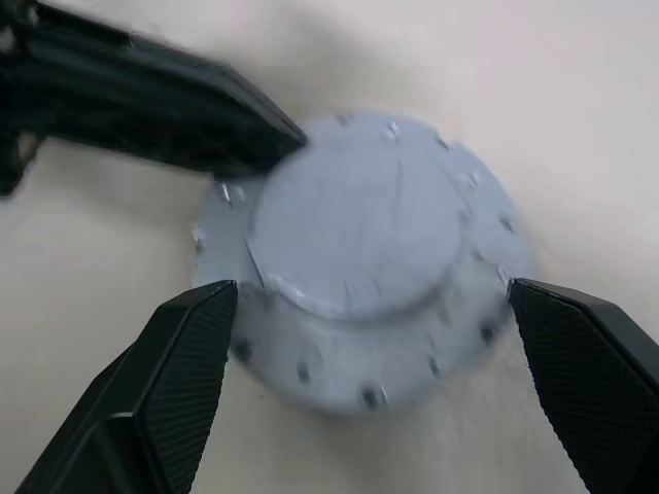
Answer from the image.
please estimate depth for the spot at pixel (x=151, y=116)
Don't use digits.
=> One hundred millimetres
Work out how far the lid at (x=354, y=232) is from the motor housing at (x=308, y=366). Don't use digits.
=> Thirty-five millimetres
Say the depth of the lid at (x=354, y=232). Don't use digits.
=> One hundred two millimetres
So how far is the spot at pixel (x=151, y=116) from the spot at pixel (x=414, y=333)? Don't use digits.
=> Eighty-three millimetres
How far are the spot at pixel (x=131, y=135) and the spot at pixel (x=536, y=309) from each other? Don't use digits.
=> One hundred six millimetres
